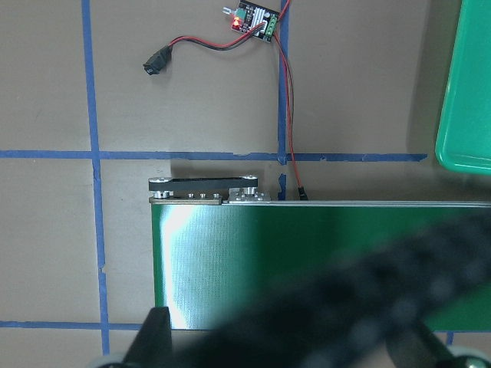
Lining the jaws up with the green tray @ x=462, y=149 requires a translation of 10.2 inches to the right and 2.7 inches up.
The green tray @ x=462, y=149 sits 17.7 inches from the camera.
